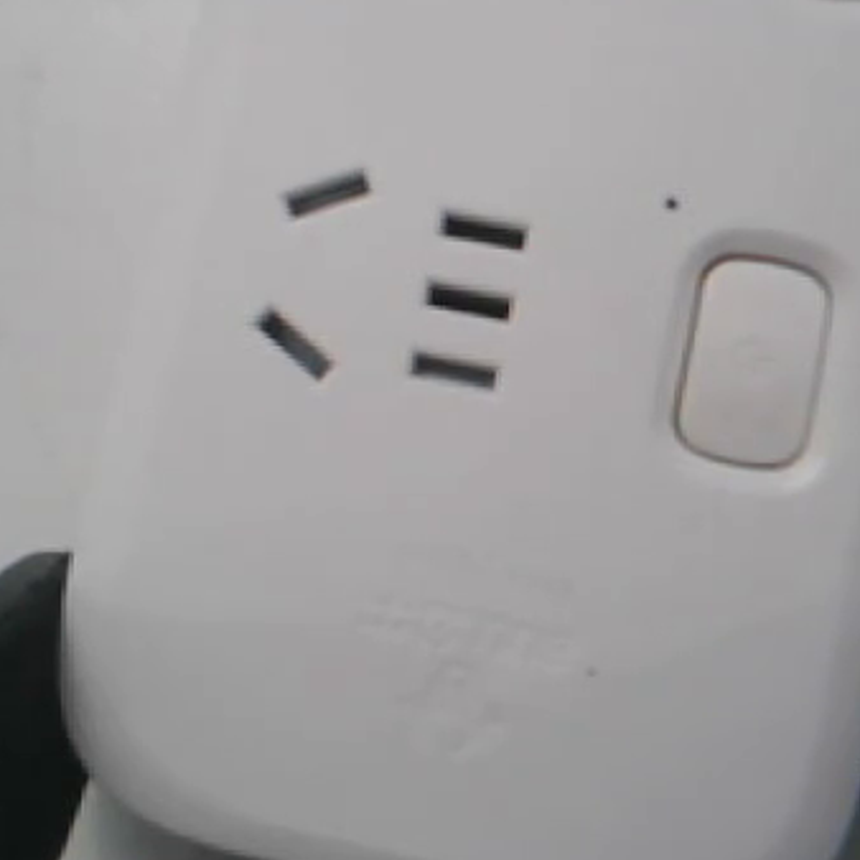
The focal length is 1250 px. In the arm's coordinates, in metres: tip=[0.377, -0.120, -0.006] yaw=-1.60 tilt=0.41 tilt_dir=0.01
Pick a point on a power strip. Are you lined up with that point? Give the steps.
Power strip: at (494, 566)
Going straight down, the gripper lands at: (481, 689)
Gap right in the picture ≈ 0.001 m
Gap up in the picture ≈ 0.013 m
Picture right, in the arm's axes = (cos(yaw), sin(yaw)) = (cos(-1.60), sin(-1.60)) = (-0.029, -1.000)
Picture up, in the arm's axes = (-sin(yaw), cos(yaw)) = (1.000, -0.029)
Move = gap right * picture right + gap up * picture up = 0.001 * (-0.029, -1.000) + 0.013 * (1.000, -0.029) = (0.013, -0.001) m
New position = tip + move = (0.377, -0.120) + (0.013, -0.001) = (0.390, -0.121) m
Distance to move = sqrt(0.013^2 + (-0.001)^2) = 0.013 m
Lined up (within 0.02 m)? 0.013 < 0.02, so yes
